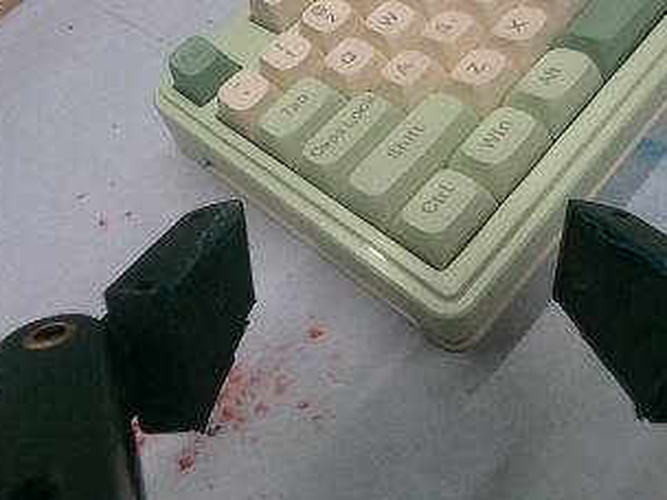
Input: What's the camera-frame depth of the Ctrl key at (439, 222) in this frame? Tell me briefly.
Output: Approximately 4.4 inches.
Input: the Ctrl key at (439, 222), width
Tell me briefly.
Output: Looks like 0.9 inches.
